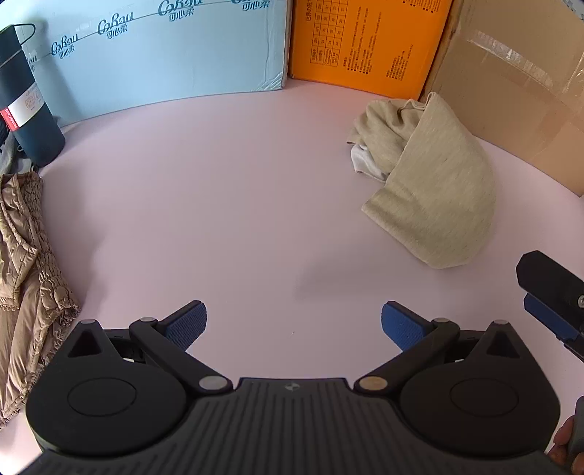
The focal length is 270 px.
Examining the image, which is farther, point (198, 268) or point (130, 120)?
point (130, 120)

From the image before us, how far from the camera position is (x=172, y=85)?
0.993ft

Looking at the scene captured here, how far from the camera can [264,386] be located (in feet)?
0.197

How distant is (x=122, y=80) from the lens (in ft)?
0.887

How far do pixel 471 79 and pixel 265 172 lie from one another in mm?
321

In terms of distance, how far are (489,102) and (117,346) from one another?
1.584 ft

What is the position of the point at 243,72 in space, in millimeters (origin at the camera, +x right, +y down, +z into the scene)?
(-68, -222, 306)

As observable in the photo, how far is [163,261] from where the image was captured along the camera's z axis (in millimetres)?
233

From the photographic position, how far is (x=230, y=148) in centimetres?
30.4

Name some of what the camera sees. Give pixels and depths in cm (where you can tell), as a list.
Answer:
- dark flask (26, 110)
- brown cardboard box (511, 88)
- crumpled beige garment (431, 183): 24.5 cm
- tan puffer jacket (26, 278)
- orange box (365, 40): 30.0 cm
- light blue box (157, 55): 25.3 cm

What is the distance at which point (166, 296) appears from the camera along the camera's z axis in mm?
218

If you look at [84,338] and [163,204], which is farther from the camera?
[163,204]

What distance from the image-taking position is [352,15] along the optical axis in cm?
26.8

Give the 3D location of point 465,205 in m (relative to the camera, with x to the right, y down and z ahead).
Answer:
(0.167, -0.036, 0.229)

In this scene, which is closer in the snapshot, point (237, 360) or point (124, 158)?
point (237, 360)

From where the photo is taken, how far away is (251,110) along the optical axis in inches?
13.24

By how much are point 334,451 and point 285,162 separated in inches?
11.29

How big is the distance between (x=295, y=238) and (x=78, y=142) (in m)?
0.370
